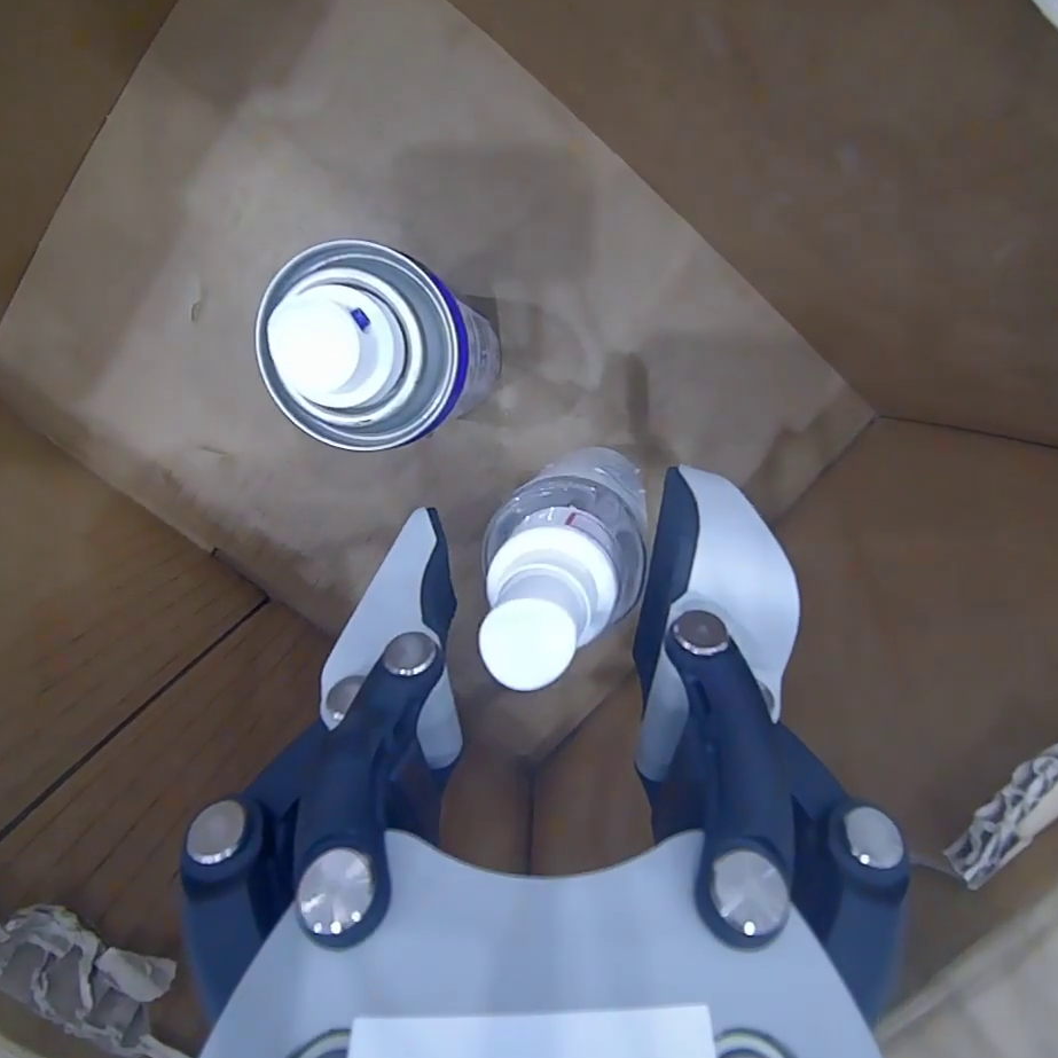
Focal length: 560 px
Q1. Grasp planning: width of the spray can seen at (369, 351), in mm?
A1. 48 millimeters

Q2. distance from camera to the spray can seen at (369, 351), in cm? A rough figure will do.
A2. 11 centimeters

